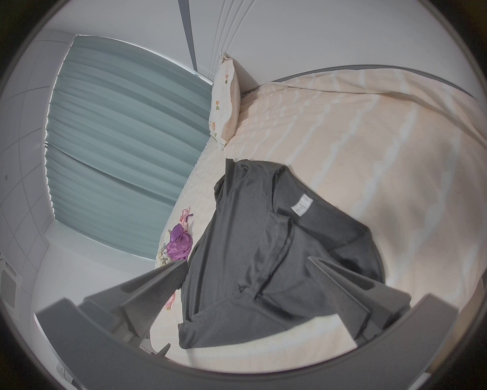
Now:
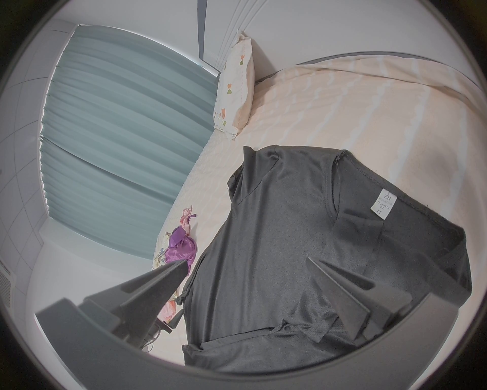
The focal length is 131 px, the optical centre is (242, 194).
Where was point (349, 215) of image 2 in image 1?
[278, 212]
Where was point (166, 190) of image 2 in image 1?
[166, 192]
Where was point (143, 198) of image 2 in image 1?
[147, 200]
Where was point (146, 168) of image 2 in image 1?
[149, 173]
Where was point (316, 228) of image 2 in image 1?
[261, 221]
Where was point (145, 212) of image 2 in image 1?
[148, 214]
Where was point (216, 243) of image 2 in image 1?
[205, 236]
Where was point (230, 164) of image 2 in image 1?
[219, 171]
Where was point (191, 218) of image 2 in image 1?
[189, 217]
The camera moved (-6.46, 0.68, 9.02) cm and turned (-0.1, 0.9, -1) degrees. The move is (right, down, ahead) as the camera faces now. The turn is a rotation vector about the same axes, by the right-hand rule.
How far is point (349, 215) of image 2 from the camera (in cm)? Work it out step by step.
Match in image 1: (278, 212)
Lens distortion: too large to triangulate
Depth by eye ≈ 12.3 cm
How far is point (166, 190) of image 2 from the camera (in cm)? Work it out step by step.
Match in image 1: (166, 192)
Lens distortion: too large to triangulate
Depth by eye ≈ 154.7 cm
